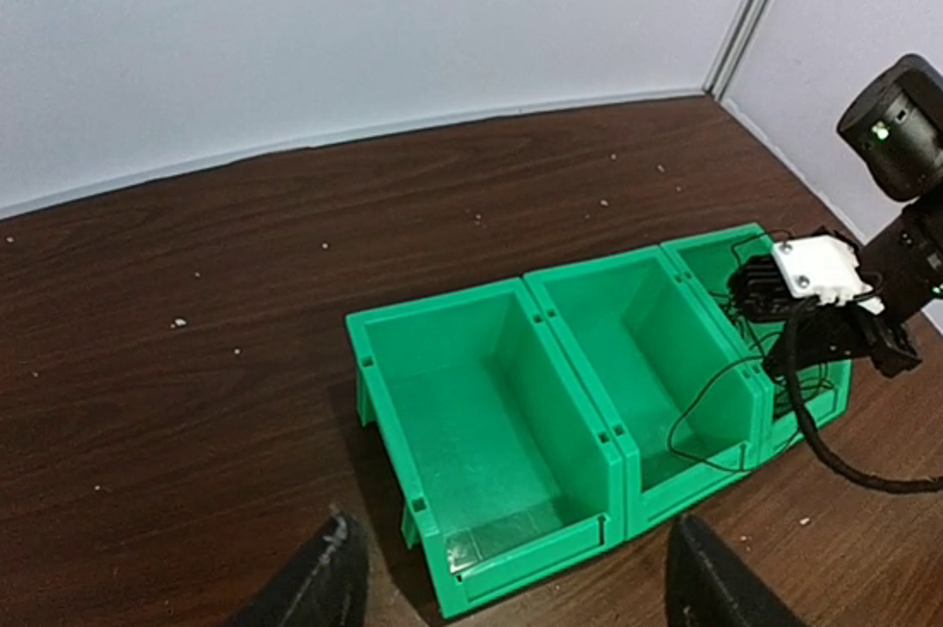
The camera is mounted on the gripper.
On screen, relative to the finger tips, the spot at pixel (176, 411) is higher.
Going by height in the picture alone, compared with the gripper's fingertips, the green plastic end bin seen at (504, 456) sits higher.
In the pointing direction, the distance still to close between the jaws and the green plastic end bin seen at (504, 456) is 220 millimetres.
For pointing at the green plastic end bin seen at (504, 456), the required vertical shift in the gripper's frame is down.
